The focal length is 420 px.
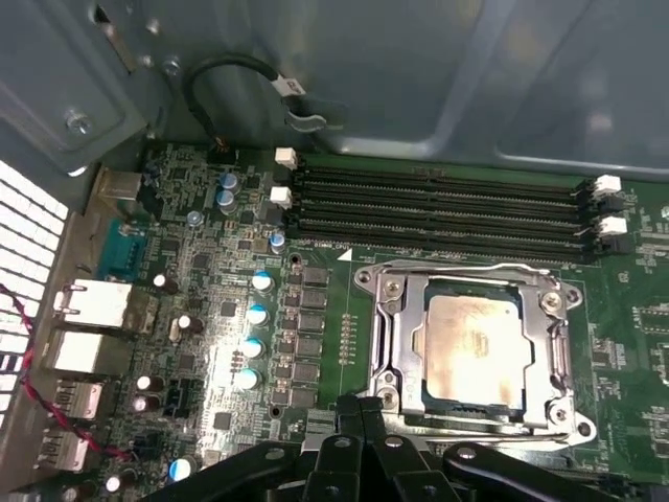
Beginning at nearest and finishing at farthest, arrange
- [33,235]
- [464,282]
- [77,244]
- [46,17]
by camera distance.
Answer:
[46,17], [33,235], [77,244], [464,282]

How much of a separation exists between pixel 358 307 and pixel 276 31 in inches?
4.47

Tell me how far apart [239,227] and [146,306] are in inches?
2.12

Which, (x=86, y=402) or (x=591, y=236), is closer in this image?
(x=86, y=402)

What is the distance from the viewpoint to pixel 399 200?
19.7 centimetres

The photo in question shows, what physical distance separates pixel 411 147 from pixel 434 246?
0.168ft

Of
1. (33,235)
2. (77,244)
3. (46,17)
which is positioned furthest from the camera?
(77,244)

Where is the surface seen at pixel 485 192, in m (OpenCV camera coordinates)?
(0.074, -0.030, 0.199)

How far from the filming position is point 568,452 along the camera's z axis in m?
0.166

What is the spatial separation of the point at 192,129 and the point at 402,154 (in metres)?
0.103

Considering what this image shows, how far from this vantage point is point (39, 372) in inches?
5.79

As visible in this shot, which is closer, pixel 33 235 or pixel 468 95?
pixel 33 235

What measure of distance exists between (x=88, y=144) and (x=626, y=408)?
234mm

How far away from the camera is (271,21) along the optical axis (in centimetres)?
14.2

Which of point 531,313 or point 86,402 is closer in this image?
point 86,402

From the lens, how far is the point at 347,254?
192 millimetres

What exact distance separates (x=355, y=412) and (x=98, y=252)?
0.412ft

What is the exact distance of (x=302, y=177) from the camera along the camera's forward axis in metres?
0.191

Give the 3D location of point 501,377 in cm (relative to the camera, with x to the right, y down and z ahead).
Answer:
(6.9, 4.9, 16.7)

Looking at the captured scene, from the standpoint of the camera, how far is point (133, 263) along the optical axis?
0.186 meters

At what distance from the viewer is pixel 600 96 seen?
157 mm

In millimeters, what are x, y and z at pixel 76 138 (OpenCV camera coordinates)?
(-85, -39, 137)

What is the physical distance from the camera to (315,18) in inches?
5.50
